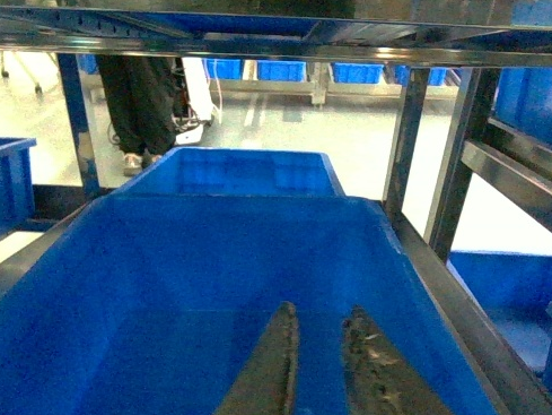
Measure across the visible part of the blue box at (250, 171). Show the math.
Physical size ≈ 34.5 cm
Endpoints: (145, 170), (334, 173)
Apparent size = √((334 − 145)² + (173 − 170)²) = 189 px
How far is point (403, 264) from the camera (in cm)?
39.9
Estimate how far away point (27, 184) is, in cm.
91.2
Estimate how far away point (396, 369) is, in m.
0.08
